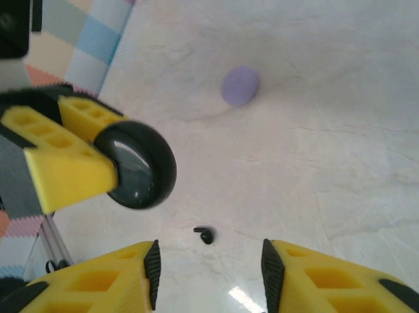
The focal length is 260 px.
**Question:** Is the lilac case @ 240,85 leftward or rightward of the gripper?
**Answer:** Right.

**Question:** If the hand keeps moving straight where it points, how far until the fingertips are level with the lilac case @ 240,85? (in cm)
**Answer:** Roughly 25 centimetres.

